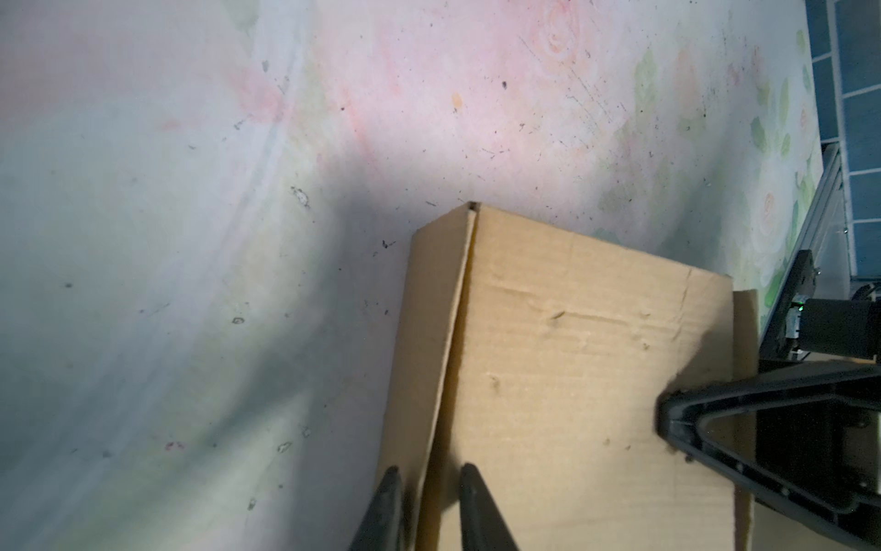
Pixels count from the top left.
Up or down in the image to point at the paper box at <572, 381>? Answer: up
